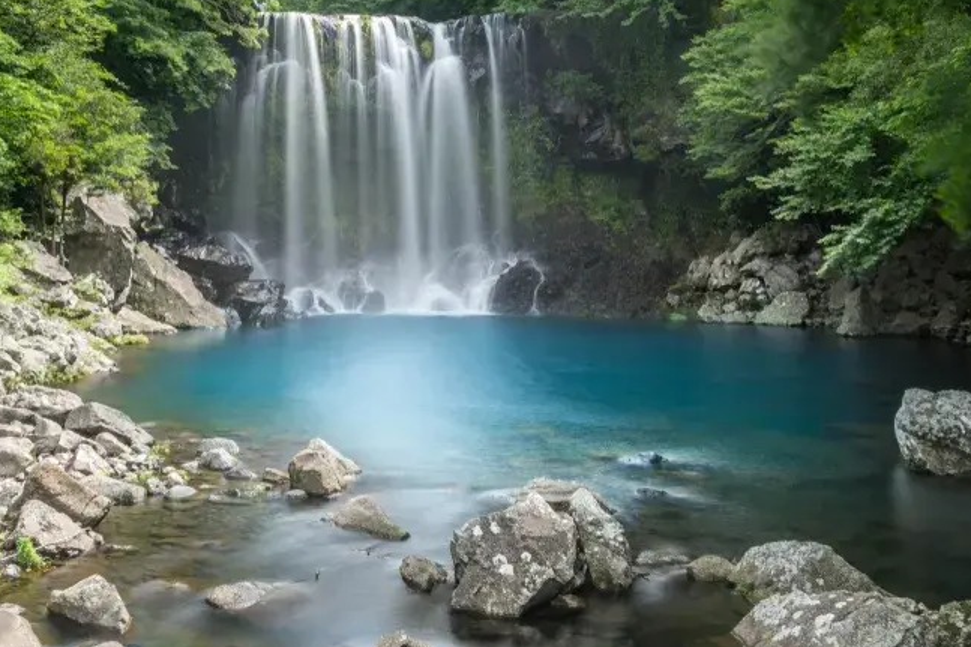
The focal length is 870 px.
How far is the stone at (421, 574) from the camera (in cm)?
604.7
